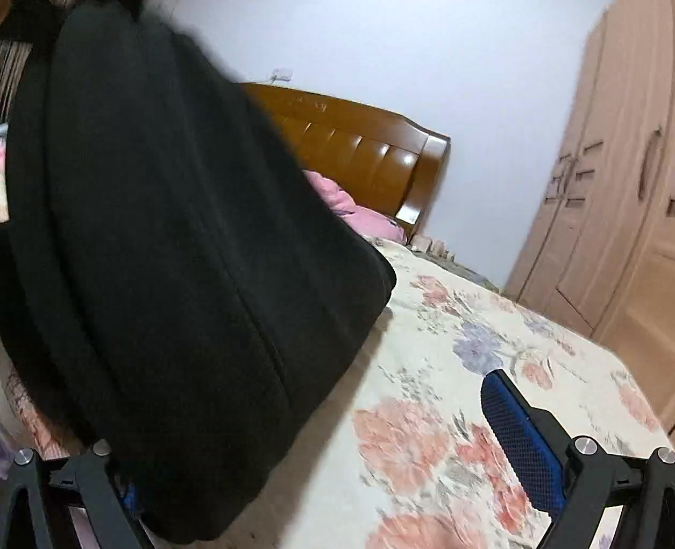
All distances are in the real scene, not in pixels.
| Euclidean distance the spot at pixel 514,93 to the spot at pixel 378,217 | 1.1 metres |
| depth to the floral-print bedspread at 452,438 | 0.2 metres |
